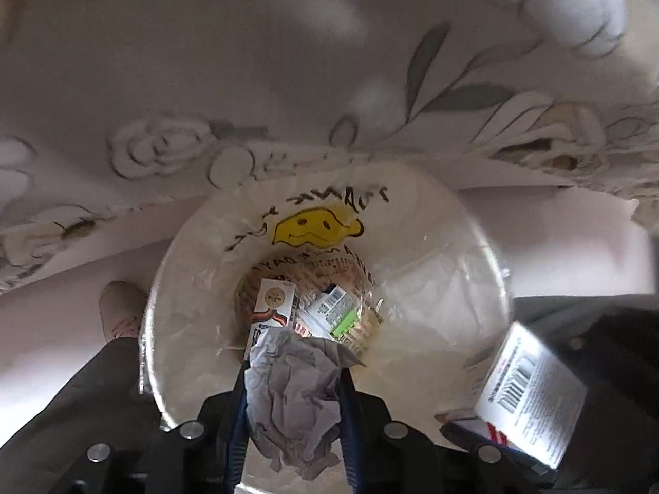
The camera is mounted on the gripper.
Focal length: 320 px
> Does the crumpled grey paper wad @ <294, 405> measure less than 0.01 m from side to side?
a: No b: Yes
a
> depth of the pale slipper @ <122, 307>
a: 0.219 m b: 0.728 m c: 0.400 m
c
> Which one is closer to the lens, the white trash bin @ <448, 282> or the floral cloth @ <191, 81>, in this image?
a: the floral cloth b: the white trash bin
a
